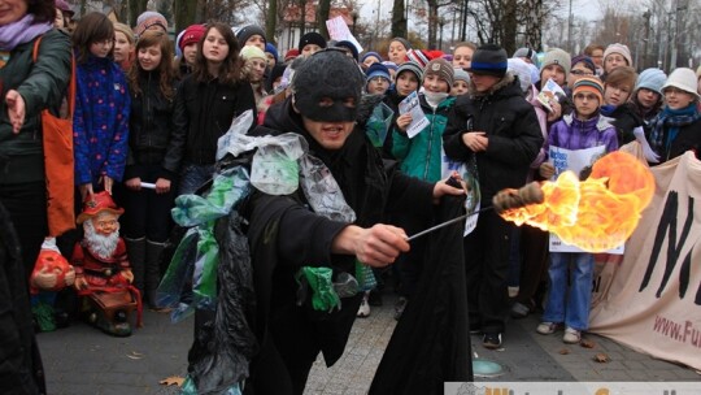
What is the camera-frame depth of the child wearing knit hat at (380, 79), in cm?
694.1
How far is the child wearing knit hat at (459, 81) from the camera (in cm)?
702.0
